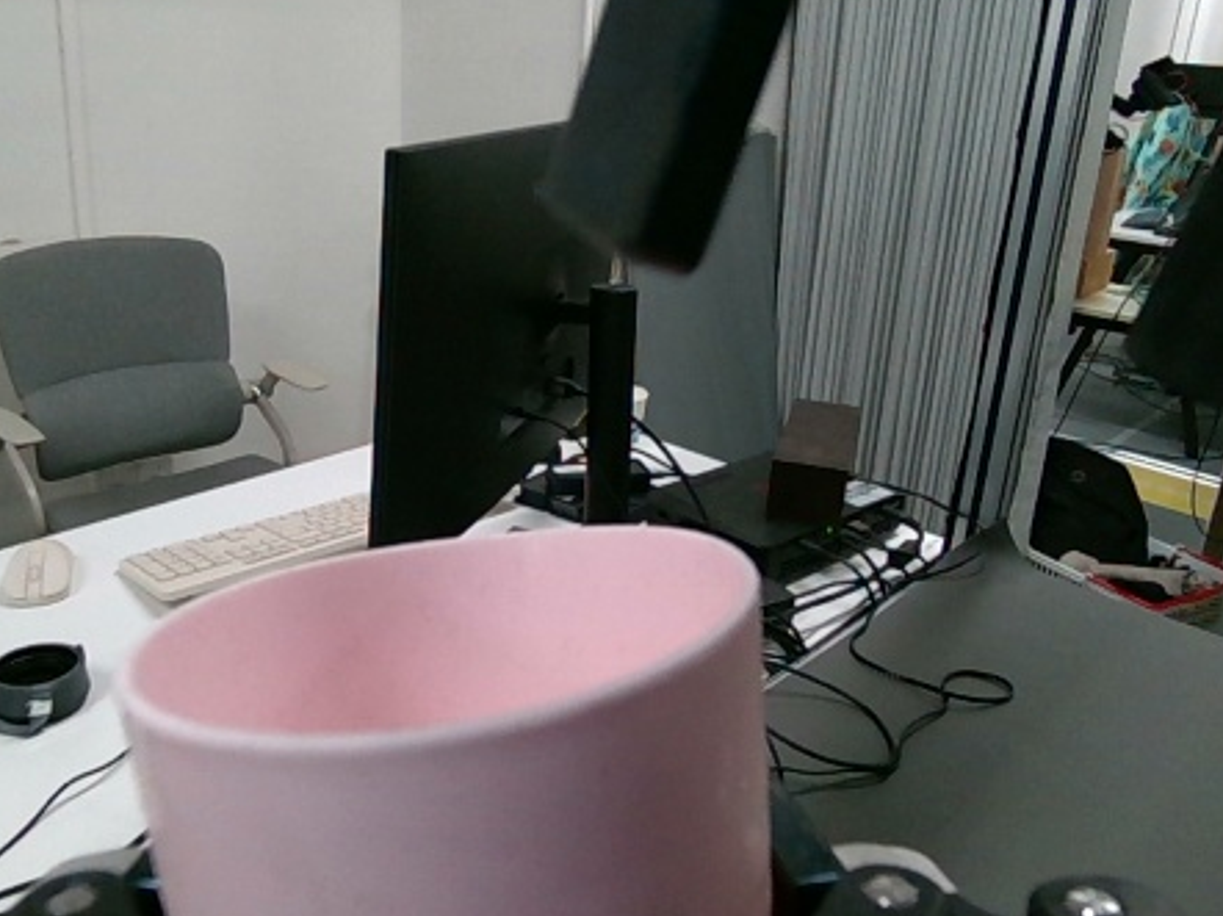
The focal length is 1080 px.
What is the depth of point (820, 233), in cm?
255.2
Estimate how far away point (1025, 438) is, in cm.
120.0
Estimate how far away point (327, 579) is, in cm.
14.3
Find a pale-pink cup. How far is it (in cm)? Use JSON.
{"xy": [452, 773], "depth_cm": 8.8}
